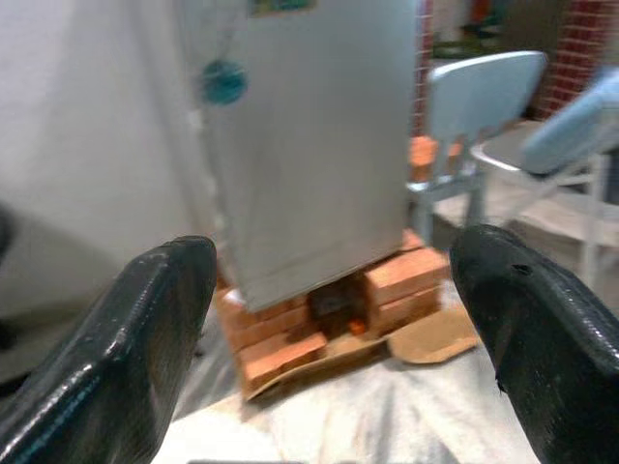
| point (393, 44) or point (103, 337) nearer camera | point (103, 337) |
| point (546, 296) observed depth | 0.067 m |
| point (260, 345) distance from lens | 1.009 m |
| point (406, 51) distance from lens | 0.810 m |
| point (418, 447) range from camera | 0.849 m |
| depth to point (512, 396) | 0.078 m |
| spatial distance point (103, 337) to point (393, 44) | 0.848 m |
